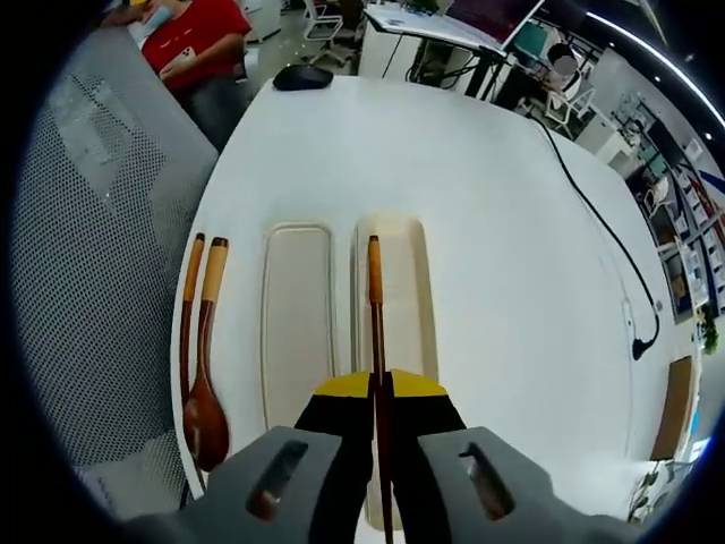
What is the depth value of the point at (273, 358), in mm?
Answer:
149 mm
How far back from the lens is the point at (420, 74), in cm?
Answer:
183.0 cm
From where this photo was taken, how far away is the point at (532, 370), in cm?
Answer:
17.1 cm
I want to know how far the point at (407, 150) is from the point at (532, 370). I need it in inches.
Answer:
10.6 in
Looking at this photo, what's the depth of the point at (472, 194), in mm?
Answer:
243 mm
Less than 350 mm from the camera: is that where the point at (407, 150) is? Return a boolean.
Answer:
true
